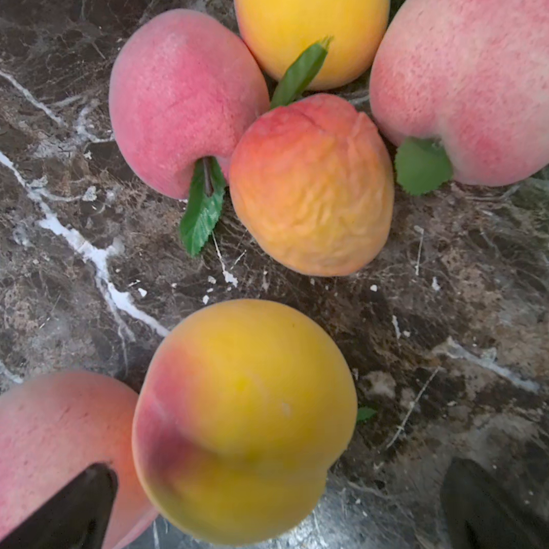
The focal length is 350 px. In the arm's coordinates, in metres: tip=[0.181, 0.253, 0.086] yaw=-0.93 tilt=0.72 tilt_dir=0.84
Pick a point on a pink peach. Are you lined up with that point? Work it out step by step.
Pink peach: at (30, 456)
Going straight down, the gripper lands at: (288, 470)
Offset right in the picture ≈ -0.086 m
Offset up in the picture ≈ 0.000 m
Picture right, in the arm's axes = (cos(yaw), sin(yaw)) = (cos(-0.93), sin(-0.93)) = (0.598, -0.802)
Picture up, in the arm's axes = (-sin(yaw), cos(yaw)) = (0.802, 0.598)
Move = offset right × picture right + offset up × picture up = -0.086 × (0.598, -0.802) + 0.000 × (0.802, 0.598) = (-0.051, 0.069) m
Target = tip + move = (0.181, 0.253) + (-0.051, 0.069) = (0.130, 0.322) m
Length of the move = √((-0.051)² + 0.069²) = 0.086 m
Lined up (within 0.02 m)? 0.086 ≥ 0.02, so no
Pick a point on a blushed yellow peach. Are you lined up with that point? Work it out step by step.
Blushed yellow peach: at (243, 418)
Going straight down, the gripper lands at: (288, 470)
Offset right in the picture ≈ -0.011 m
Offset up in the picture ≈ 0.014 m
Picture right, in the arm's axes = (cos(yaw), sin(yaw)) = (cos(-0.93), sin(-0.93)) = (0.598, -0.802)
Picture up, in the arm's axes = (-sin(yaw), cos(yaw)) = (0.802, 0.598)
Move = offset right × picture right + offset up × picture up = -0.011 × (0.598, -0.802) + 0.014 × (0.802, 0.598) = (0.005, 0.017) m
Target = tip + move = (0.181, 0.253) + (0.005, 0.017) = (0.186, 0.270) m
Length of the move = √(0.005² + 0.017²) = 0.018 m
Lined up (within 0.02 m)? 0.018 < 0.02, so yes
